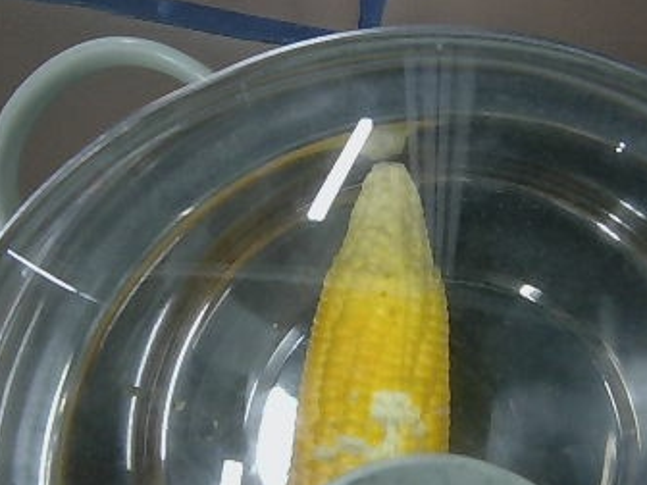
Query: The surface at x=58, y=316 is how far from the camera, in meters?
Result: 0.226
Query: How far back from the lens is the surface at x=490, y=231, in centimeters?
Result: 29.5
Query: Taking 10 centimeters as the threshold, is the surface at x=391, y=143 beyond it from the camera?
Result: yep
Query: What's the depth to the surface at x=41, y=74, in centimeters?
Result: 23.2
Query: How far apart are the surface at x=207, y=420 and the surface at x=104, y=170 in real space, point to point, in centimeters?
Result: 12.0
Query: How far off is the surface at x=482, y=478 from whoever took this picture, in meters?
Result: 0.165
